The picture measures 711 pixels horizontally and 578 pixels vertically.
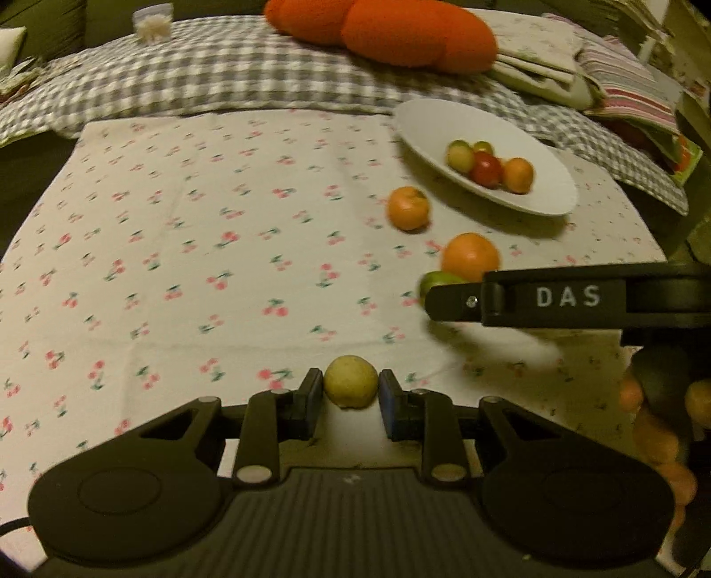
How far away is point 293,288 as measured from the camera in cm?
20.6

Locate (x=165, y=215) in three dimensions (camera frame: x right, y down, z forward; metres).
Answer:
(-0.146, -0.065, 0.225)

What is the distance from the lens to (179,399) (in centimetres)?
15.3

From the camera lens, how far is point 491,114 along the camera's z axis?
352mm

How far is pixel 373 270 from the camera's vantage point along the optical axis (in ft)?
0.724

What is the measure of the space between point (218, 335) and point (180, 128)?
271 mm

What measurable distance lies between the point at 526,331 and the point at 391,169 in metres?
0.189

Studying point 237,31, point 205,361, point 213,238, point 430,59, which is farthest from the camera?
point 237,31

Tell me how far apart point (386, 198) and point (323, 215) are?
0.059 meters

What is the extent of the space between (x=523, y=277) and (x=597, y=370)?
164mm

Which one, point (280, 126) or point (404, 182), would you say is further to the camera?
point (280, 126)

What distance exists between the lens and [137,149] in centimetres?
27.5

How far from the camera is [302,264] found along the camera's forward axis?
217 mm

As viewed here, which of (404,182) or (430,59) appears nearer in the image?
(404,182)

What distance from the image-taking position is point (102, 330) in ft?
0.538

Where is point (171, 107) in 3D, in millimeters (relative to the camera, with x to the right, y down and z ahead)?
(-213, -227, 302)

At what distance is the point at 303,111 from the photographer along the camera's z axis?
336 millimetres

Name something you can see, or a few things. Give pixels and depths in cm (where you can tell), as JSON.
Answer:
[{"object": "small yellow fruit", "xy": [350, 381], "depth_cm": 15.0}, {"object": "orange-red cushion", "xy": [391, 31], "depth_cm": 29.1}, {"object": "grey checked blanket", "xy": [221, 84], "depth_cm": 30.6}, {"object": "green fruit", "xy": [433, 282]}, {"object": "small clear box", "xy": [153, 19]}, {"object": "white plate", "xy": [426, 129], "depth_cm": 31.7}]
